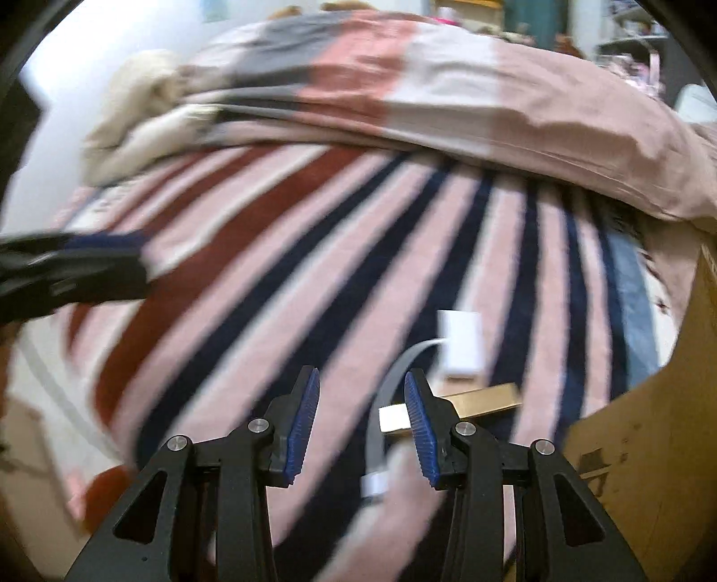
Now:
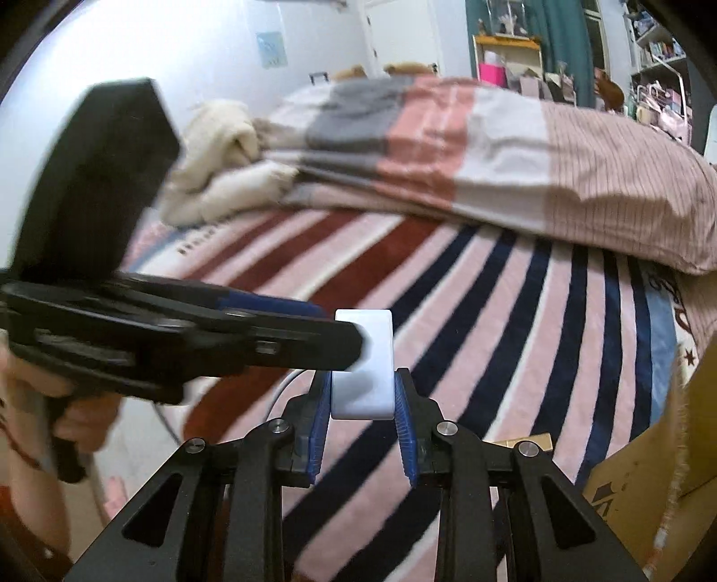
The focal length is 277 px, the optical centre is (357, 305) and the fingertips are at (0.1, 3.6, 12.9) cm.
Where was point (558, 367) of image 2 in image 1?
[514, 302]
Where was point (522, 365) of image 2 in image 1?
[468, 298]
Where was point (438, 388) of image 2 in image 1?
[358, 327]
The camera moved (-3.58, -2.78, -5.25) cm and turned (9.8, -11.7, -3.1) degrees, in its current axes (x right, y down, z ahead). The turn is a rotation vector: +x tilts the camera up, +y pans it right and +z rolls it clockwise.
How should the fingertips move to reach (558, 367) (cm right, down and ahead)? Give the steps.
Match in image 1: (514, 302)
Lens distortion: too large to triangulate
Estimated depth ≈ 23.8 cm
Right of the camera ≈ 22.0 cm
Down from the camera ≈ 6.7 cm
From the fingertips = (right, down, depth) - fingertips = (22.0, 6.7, 23.8) - (0.1, 3.6, 12.9) = (21.9, 3.1, 10.9) cm
Would closing now pinch that exact spot? no
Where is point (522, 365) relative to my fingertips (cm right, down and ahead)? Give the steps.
Match in image 1: (468, 298)
Lens distortion: too large to triangulate
Estimated depth ≈ 25.2 cm
Right of the camera ≈ 17.6 cm
Down from the camera ≈ 6.4 cm
From the fingertips = (right, down, depth) - fingertips = (17.6, 6.4, 25.2) - (0.1, 3.6, 12.9) = (17.5, 2.8, 12.3) cm
Would closing now pinch that exact spot? no
